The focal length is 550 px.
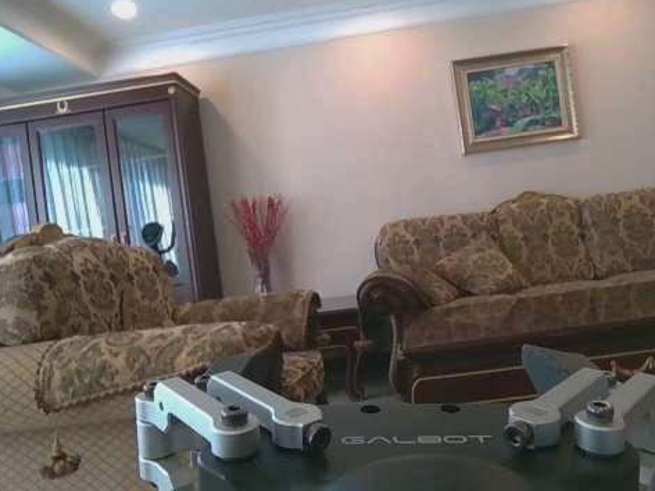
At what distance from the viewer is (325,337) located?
263.8 centimetres

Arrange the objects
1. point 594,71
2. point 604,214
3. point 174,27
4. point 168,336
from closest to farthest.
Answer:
1. point 168,336
2. point 604,214
3. point 594,71
4. point 174,27

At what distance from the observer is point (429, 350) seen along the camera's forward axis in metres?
1.630

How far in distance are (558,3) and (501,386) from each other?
3.049 m

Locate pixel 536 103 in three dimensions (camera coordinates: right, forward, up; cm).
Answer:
(142.2, 360.0, 96.6)

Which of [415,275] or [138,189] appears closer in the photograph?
[415,275]

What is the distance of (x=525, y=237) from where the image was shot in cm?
332.9

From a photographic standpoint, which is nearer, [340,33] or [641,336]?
[641,336]

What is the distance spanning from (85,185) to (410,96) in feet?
7.302

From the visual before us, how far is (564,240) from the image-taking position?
10.795 feet

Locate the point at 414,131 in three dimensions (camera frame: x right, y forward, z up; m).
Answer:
(0.602, 3.731, 0.788)

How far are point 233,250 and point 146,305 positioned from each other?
182.5 cm

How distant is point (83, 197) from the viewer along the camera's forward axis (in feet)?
11.987

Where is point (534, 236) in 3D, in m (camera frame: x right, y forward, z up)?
(1.294, 3.319, 0.054)

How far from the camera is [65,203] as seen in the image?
12.042 ft

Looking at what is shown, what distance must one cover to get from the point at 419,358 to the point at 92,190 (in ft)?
9.087

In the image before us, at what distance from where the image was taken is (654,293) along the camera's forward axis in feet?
6.386

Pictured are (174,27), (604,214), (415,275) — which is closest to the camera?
(415,275)

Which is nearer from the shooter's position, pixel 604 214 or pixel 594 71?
pixel 604 214

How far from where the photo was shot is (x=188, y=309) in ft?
8.078

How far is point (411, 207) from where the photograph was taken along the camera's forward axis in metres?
3.735

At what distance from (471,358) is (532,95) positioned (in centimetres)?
257.7

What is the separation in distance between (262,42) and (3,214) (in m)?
2.080
